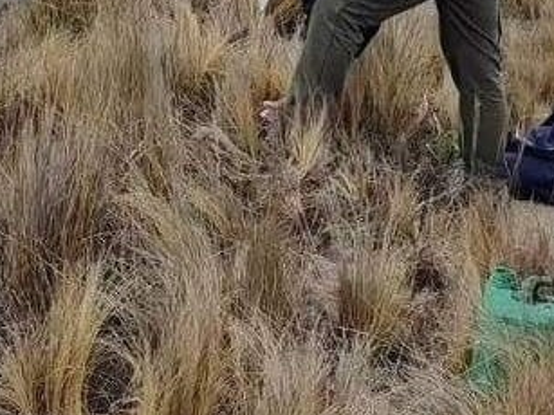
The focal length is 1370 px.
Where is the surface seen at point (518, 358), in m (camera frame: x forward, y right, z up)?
(2.98, 0.53, -0.33)

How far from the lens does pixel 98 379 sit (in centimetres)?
317

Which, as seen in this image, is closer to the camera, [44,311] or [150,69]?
[44,311]

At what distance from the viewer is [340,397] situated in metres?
2.92

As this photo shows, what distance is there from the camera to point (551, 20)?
6823mm

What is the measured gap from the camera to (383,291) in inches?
139

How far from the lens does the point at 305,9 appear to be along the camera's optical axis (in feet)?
16.4

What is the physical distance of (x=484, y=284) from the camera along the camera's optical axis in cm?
359

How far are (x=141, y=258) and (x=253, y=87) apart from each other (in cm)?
160

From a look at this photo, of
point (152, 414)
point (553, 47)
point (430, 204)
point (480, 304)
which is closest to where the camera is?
point (152, 414)

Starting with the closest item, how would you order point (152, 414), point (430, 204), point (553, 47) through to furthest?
point (152, 414) → point (430, 204) → point (553, 47)

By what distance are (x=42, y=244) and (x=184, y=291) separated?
50 cm

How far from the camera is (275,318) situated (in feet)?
11.1

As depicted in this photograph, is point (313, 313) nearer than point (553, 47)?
Yes

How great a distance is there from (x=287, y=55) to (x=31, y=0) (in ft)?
4.95

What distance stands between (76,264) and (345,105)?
175 cm

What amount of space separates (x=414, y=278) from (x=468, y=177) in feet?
2.91

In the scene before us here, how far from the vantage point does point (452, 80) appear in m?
5.44

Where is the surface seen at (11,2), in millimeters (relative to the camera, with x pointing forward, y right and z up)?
(6318, -1208, 934)

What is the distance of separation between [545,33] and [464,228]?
282 cm

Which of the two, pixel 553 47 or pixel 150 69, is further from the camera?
pixel 553 47

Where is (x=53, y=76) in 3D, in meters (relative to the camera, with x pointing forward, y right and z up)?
(4.86, -0.78, 0.46)

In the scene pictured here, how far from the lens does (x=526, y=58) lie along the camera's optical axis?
20.4 ft
